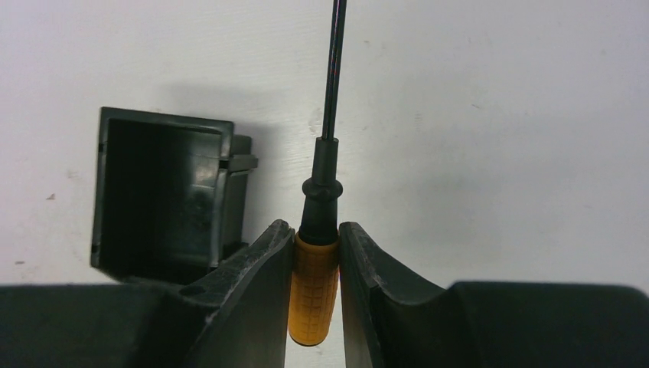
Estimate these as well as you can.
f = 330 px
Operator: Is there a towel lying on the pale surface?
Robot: No, there isn't.
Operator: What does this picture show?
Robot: A dark gripper holds a tool with an orange and black handle and a thin dark shaft above a pale surface, with an open black bin to the left.
Operator: So is the bin seen at column 153, row 192 further from the camera than 0.2 m, would you say? Reply YES or NO.
Robot: YES.
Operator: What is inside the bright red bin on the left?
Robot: The bin on the left is black, not red, and it looks empty.
Operator: How far does pixel column 318, row 47 sit from the bin seen at column 153, row 192? Reply in plain English.
Robot: About 0.228 m.
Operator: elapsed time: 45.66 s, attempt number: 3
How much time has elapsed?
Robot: The elapsed time is 45.66 s.
